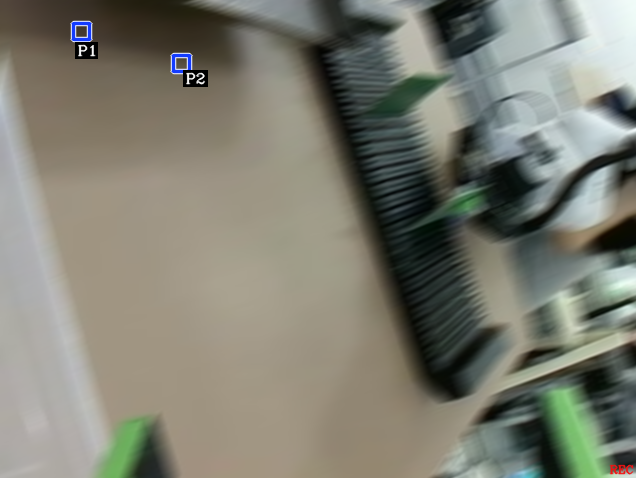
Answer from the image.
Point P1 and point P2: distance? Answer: 10.6 cm
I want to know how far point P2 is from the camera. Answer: 55.6 cm
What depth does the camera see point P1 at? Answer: 46.8 cm
